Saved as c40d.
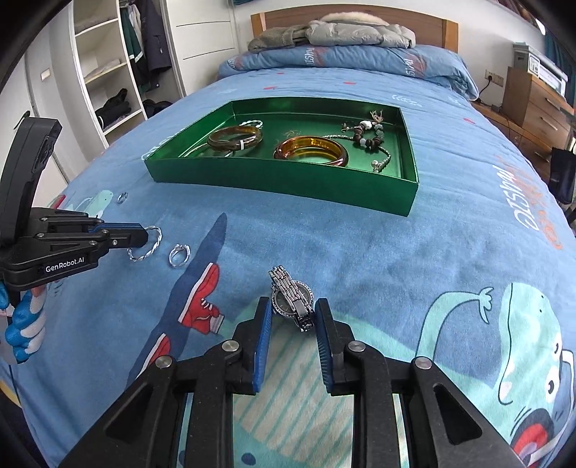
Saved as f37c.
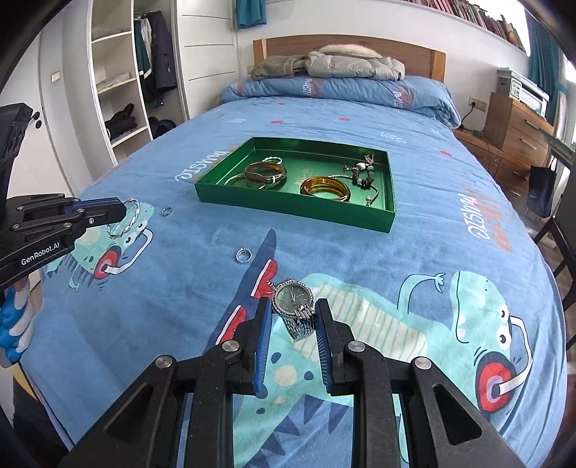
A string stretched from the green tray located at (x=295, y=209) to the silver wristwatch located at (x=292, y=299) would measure 0.19 m.
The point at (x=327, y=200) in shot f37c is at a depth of 0.27 m.
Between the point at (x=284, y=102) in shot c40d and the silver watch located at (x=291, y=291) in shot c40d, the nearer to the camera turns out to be the silver watch located at (x=291, y=291) in shot c40d.
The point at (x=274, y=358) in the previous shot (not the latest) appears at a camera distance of 0.11 m.
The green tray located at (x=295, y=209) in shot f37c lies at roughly 0.30 m from the camera.
